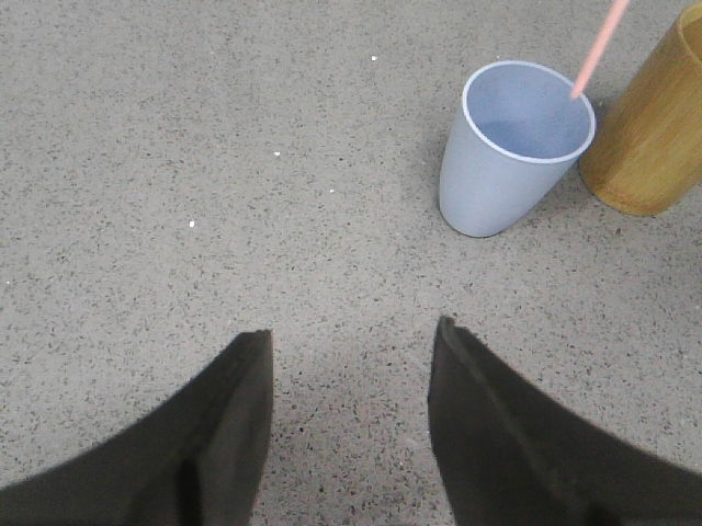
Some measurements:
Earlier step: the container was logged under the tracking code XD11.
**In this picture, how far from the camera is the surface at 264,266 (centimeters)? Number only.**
36.0

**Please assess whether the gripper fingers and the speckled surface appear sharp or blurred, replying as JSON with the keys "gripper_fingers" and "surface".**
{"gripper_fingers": "blurred", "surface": "sharp"}

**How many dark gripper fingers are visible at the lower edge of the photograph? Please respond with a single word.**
Two

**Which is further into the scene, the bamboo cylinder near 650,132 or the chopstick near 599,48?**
bamboo cylinder

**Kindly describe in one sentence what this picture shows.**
The picture shows a pale blue cup and a brown bamboo-like cylinder on a grey speckled surface, with a thin pink stick at the top and dark gripper fingers at the bottom.

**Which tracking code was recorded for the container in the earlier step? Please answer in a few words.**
Tracking code XD11

